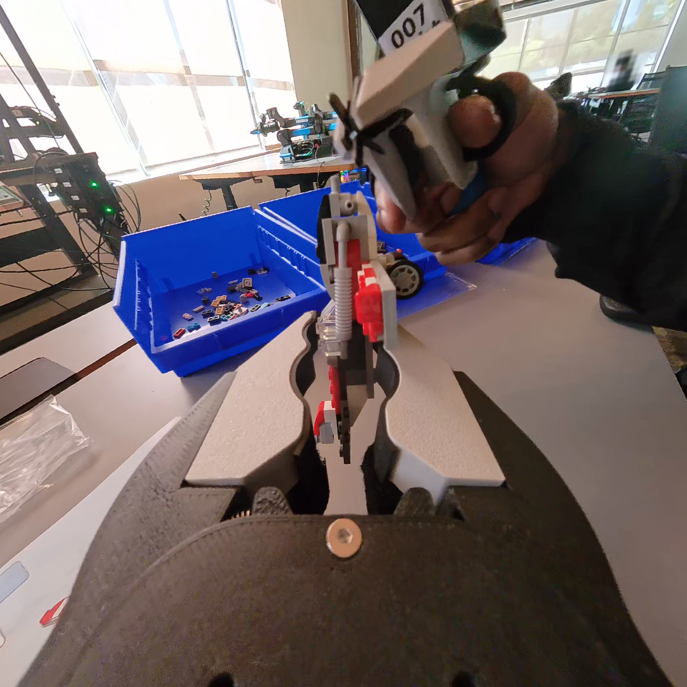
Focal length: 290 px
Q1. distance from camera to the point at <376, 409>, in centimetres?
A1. ~26.9 centimetres

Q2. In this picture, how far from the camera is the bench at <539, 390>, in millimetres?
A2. ~264 millimetres

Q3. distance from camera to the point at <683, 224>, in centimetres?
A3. ~19.5 centimetres

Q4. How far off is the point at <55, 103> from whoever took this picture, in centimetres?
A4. ~169.1 centimetres

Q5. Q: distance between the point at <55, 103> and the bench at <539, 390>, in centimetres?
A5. ~276.3 centimetres

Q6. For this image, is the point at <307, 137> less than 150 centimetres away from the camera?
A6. no

